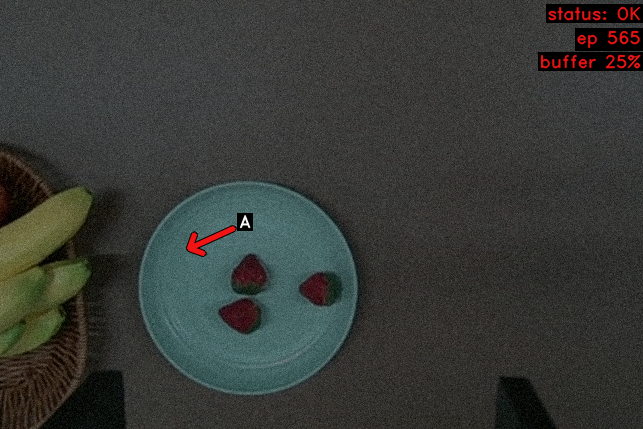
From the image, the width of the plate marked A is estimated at 20 cm.
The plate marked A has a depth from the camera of 59 cm.
